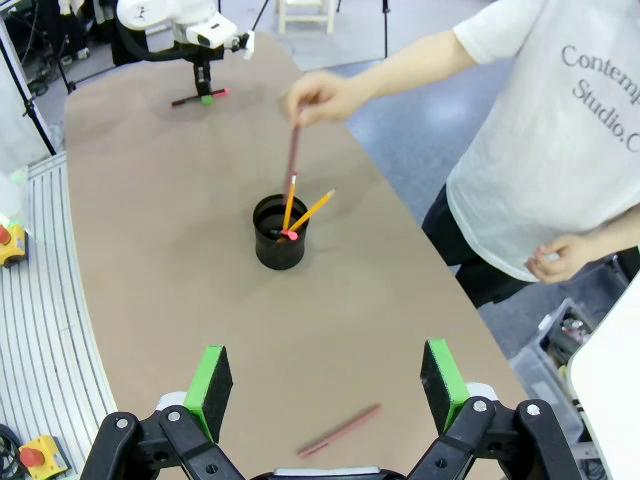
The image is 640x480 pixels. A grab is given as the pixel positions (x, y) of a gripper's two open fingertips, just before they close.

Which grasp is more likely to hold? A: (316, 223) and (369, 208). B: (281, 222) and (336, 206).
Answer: B

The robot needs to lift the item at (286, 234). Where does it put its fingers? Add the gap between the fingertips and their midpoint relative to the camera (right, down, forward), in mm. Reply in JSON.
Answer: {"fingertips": [[280, 224], [338, 207]], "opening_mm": 88, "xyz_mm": [-14, -46, 506]}

